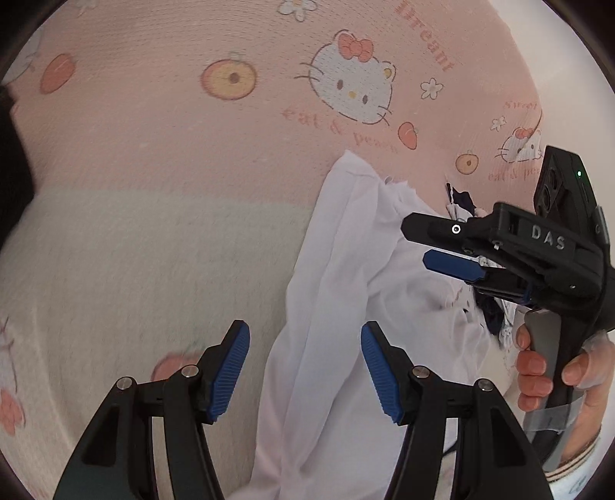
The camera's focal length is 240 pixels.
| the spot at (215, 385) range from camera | 3in |
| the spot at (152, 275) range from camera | 6in |
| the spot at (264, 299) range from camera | 7in |
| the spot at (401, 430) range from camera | 7in |
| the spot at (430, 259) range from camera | 7in |
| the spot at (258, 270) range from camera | 7in |
